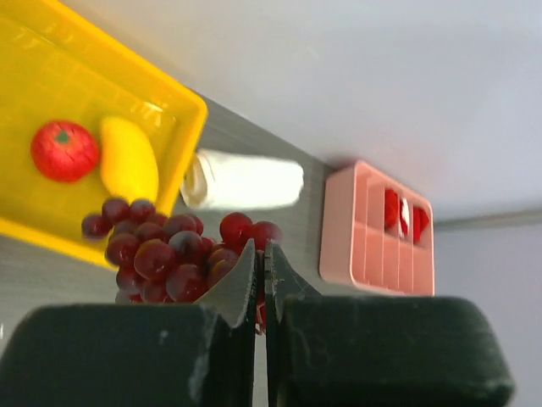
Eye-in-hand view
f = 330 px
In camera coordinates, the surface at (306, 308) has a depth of 3.4 cm.
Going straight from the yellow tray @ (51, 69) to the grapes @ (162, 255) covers 34.7 cm.
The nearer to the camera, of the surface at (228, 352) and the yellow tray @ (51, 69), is the surface at (228, 352).
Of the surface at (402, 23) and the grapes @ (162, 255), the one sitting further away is the surface at (402, 23).
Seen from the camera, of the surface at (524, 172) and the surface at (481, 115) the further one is the surface at (524, 172).
